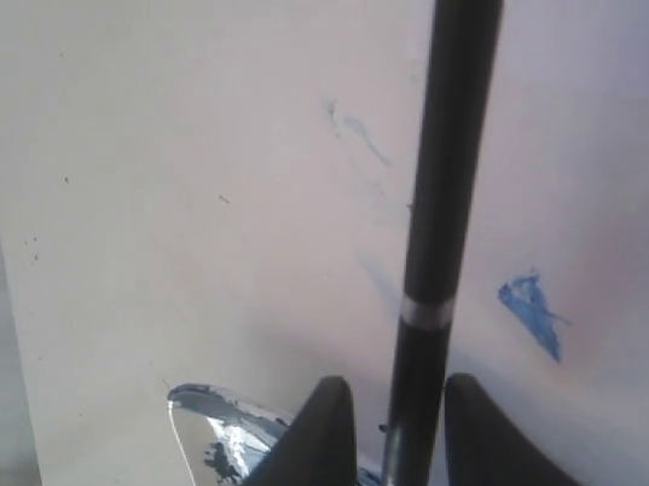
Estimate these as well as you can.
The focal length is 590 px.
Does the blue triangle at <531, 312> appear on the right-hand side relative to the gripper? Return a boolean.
True
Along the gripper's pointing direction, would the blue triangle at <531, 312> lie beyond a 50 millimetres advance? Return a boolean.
False
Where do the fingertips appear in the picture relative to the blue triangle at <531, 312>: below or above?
Below
